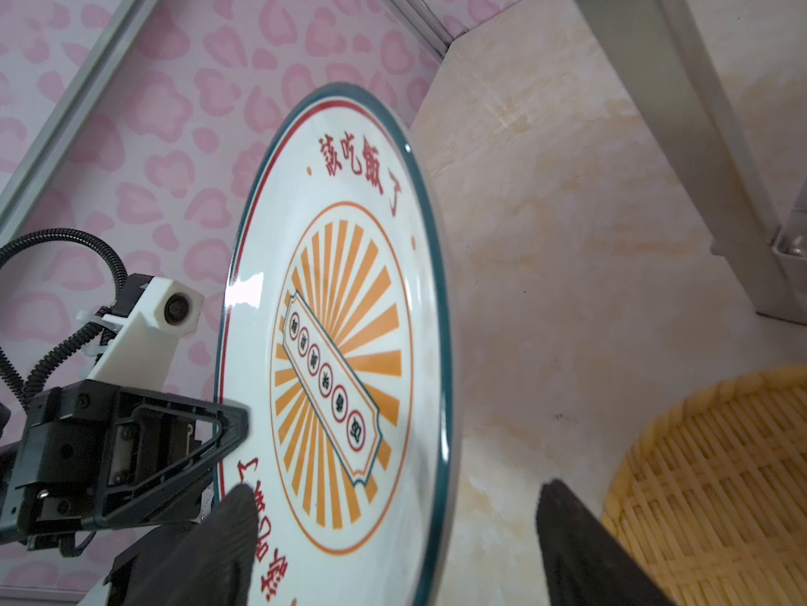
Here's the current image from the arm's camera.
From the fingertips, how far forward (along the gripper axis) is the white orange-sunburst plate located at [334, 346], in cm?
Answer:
6.3
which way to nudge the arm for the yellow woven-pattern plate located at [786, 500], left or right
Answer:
right
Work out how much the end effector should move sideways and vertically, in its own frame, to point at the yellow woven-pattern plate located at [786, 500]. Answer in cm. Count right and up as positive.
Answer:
(16.4, -6.4)
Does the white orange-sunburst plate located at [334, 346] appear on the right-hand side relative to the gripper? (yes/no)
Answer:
No.
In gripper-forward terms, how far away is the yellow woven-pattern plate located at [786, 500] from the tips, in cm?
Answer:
4.8
